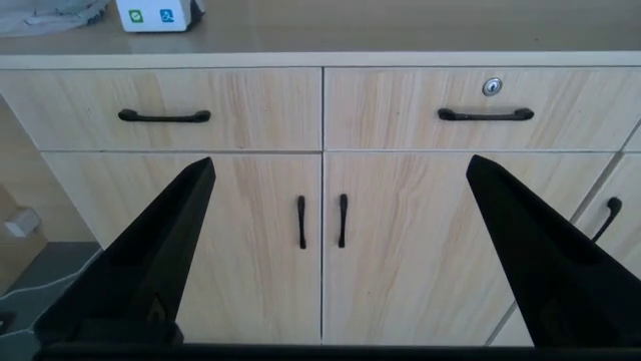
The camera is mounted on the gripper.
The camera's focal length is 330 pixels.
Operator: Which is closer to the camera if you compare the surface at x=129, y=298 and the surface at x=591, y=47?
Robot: the surface at x=129, y=298
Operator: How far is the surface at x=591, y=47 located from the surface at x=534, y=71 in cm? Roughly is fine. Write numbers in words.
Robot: eight centimetres
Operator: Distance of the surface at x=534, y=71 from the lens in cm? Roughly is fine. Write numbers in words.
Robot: forty-five centimetres
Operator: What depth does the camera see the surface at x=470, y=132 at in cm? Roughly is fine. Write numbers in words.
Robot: fifty-one centimetres
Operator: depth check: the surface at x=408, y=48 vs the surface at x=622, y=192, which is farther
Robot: the surface at x=622, y=192
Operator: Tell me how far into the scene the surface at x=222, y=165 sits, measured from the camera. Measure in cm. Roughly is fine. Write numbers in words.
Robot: fifty-two centimetres
